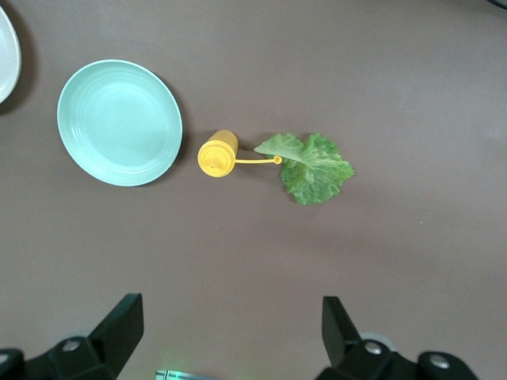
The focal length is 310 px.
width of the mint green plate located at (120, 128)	20 cm.
